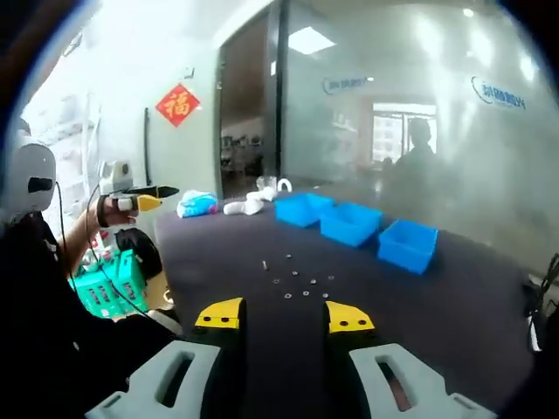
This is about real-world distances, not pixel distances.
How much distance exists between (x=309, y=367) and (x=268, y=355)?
0.048 meters

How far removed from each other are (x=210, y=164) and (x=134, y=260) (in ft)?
3.708

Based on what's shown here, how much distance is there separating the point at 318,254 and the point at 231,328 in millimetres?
322

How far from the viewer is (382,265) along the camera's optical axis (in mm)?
330

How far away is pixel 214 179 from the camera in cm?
171.7

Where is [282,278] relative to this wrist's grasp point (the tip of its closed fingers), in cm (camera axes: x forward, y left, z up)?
(17.4, 2.2, -5.3)

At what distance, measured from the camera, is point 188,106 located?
52.28 inches

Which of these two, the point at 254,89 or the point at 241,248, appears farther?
the point at 254,89

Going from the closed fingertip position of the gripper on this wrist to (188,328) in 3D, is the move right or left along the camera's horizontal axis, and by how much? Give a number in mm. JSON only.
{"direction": "left", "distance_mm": 144}

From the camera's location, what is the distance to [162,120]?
123.2cm

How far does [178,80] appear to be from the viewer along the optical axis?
3.824 feet

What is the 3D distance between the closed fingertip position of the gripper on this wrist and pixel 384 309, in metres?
0.183

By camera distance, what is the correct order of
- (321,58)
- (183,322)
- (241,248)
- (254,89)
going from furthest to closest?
(254,89) → (321,58) → (241,248) → (183,322)

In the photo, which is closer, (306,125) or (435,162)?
(435,162)

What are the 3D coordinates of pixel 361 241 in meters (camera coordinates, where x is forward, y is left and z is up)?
(0.411, -0.170, -0.062)

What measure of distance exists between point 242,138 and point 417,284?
1.500 m

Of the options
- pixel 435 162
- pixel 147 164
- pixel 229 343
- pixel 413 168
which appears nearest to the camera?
pixel 229 343

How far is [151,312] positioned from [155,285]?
4.007 ft

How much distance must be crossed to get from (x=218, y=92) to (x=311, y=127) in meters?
1.290

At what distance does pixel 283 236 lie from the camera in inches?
18.05

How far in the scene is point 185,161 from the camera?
1497mm

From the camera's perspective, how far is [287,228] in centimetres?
50.4

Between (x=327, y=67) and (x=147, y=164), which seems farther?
(x=147, y=164)

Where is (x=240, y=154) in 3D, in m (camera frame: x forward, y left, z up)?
(1.481, 0.412, 0.514)

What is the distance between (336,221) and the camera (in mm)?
420

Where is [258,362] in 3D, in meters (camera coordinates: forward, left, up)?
(0.154, 0.033, -0.162)

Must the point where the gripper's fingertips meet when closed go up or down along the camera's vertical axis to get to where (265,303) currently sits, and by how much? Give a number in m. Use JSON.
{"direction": "down", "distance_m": 0.073}
